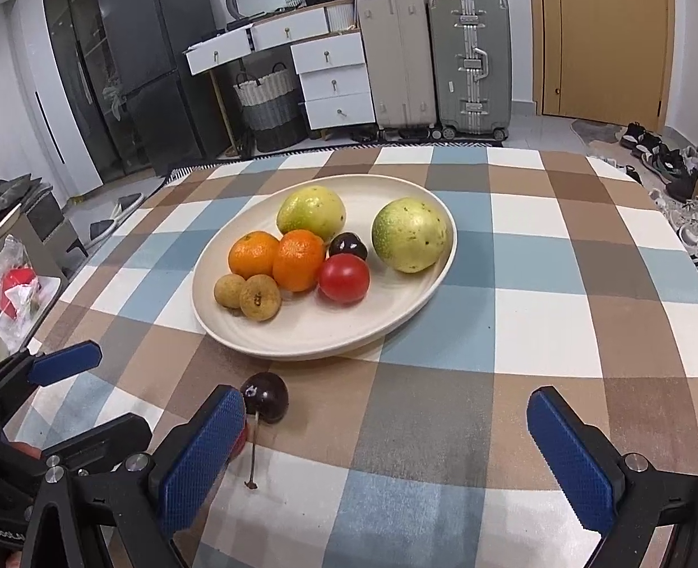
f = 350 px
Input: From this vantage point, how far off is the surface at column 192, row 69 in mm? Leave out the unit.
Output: 1616
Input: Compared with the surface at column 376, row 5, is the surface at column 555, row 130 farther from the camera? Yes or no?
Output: yes
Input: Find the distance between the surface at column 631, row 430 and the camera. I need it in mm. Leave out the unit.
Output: 131
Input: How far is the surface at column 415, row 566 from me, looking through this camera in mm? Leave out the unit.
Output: 117
